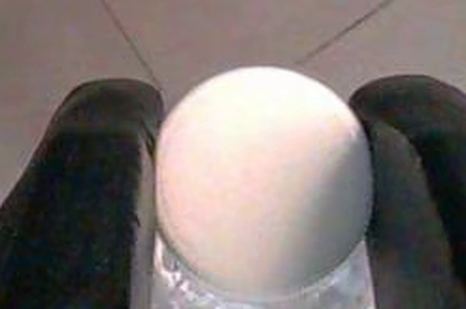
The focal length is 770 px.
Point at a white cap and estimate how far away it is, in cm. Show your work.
Pixel: (263, 155)
Edges: (264, 68), (264, 296)
Size in the image = 296 - 68 = 228 px
True size ~ 2.5 cm
Distance = focal length * true size / size in the image = 770 * 2.5 / 228 = 8.4 cm
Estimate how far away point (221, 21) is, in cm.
69.9
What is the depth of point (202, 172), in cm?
8.5
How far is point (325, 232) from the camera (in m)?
0.084
